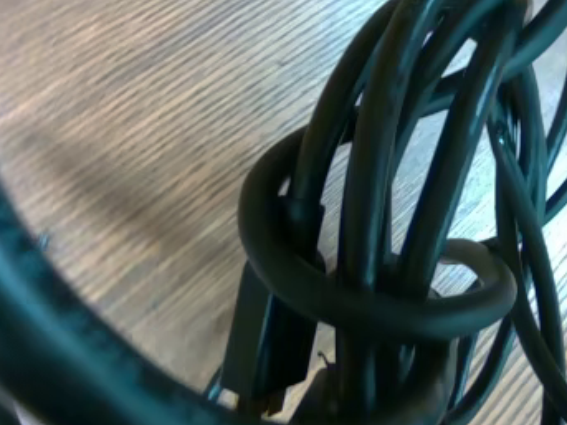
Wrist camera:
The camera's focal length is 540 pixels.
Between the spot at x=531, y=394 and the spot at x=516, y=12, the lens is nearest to the spot at x=516, y=12.
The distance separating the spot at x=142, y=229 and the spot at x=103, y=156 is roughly 1.1 inches.
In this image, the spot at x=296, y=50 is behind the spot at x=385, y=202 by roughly 5.1 inches.
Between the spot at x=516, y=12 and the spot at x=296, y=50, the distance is 5.3 inches.
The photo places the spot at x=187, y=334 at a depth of 8.1 inches.
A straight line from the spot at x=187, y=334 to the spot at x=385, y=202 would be 5.4 inches long.
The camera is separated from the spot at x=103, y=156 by 7.6 inches.
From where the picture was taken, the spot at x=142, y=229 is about 7.8 inches away.
